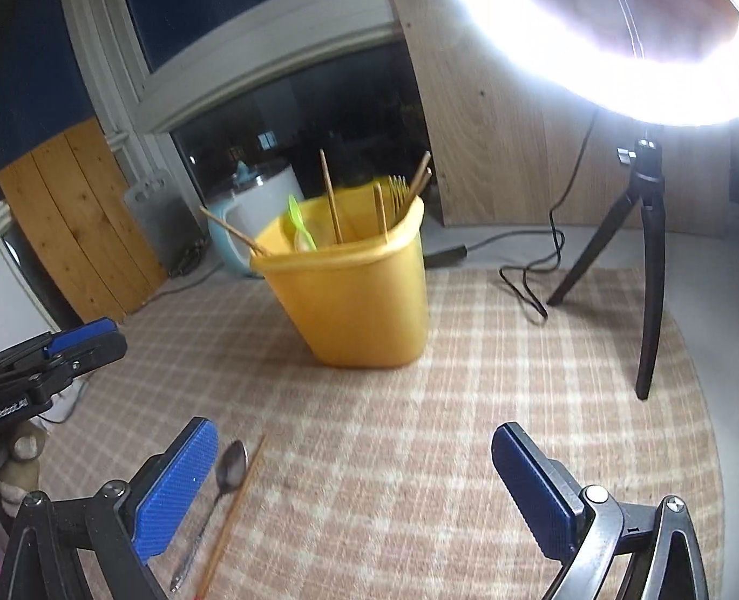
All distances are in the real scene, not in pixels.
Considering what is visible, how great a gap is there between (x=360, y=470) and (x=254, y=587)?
133mm

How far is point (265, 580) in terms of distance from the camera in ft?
0.570

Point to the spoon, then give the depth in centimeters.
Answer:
(225, 488), 23.9 centimeters

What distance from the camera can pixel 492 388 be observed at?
0.269 m

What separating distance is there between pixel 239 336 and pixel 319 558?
304 millimetres

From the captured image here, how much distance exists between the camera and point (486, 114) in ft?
1.325

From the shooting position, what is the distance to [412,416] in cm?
27.0

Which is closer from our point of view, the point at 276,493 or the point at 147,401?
the point at 276,493

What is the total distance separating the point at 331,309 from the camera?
0.899 feet

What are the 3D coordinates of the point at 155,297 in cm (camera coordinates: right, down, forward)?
(-45.5, -1.3, 60.7)

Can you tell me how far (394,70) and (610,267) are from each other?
464 mm

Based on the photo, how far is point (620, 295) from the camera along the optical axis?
0.304 metres

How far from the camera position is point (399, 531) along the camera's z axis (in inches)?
7.62

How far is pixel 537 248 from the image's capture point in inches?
16.26

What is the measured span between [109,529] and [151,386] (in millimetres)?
427

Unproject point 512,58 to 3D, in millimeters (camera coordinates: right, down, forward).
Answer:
(204, -343, 344)

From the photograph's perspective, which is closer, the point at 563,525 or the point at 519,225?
the point at 563,525

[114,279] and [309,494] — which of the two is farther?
[114,279]
